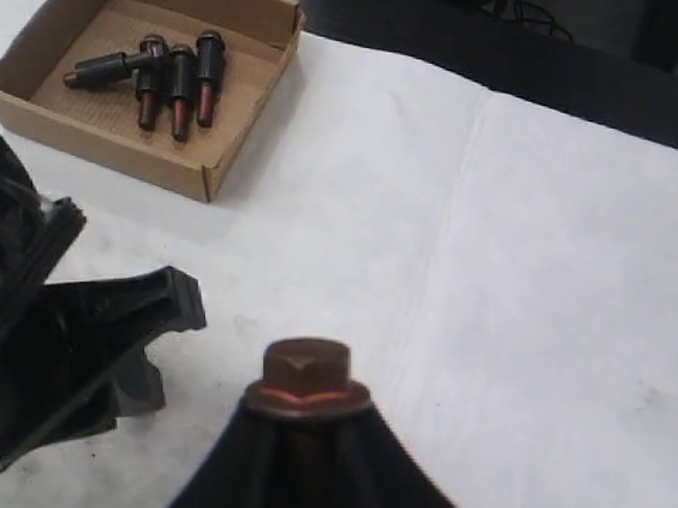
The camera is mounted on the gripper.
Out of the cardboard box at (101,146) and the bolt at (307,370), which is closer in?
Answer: the bolt
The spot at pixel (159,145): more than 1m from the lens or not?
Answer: no
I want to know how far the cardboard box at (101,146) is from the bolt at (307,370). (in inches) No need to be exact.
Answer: 14in
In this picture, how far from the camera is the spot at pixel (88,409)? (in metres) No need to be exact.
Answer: 0.26m
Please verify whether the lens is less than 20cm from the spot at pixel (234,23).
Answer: no
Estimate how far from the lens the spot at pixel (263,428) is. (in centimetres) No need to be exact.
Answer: 10cm
